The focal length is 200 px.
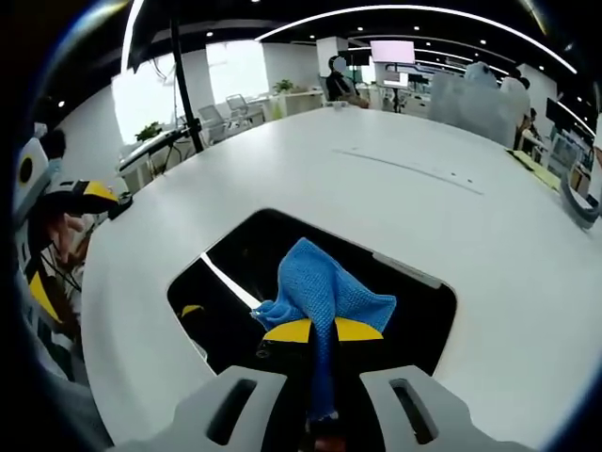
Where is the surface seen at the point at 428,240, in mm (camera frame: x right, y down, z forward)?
(120, 12, 180)

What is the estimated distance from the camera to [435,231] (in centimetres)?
18.8

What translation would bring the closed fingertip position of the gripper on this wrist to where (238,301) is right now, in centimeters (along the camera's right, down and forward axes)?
(-7.2, 0.4, 2.1)

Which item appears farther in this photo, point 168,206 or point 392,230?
point 168,206

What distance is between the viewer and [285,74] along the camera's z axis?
14.111 feet

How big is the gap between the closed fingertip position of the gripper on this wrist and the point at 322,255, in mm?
39

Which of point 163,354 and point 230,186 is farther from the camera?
point 230,186

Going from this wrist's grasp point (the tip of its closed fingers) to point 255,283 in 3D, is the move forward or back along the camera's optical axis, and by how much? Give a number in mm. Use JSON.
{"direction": "forward", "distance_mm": 33}

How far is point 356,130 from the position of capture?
49.7 centimetres

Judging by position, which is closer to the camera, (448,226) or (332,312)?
(332,312)

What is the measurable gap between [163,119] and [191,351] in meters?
4.60

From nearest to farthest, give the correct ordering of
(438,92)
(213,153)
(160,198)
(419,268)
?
(419,268) < (160,198) < (213,153) < (438,92)

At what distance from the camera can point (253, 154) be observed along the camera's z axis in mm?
425

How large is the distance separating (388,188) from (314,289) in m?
0.20

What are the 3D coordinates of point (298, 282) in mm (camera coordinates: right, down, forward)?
(-8, 34, 123)

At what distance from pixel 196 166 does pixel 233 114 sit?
3741 mm

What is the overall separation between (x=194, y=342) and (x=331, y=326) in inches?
4.47

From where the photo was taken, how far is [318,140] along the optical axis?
1.459 feet

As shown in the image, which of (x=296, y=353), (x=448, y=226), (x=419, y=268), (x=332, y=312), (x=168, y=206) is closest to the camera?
(x=296, y=353)

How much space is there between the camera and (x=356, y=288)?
120 millimetres

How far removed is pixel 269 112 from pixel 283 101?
589mm

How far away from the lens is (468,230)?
0.594ft

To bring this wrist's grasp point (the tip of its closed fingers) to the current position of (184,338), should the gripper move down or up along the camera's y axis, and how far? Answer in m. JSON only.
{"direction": "down", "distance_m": 0.038}

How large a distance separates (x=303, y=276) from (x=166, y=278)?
171 mm

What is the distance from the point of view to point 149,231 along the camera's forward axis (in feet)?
0.83

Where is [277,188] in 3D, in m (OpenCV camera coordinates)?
(-0.050, -0.060, 0.286)

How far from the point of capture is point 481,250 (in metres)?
0.16
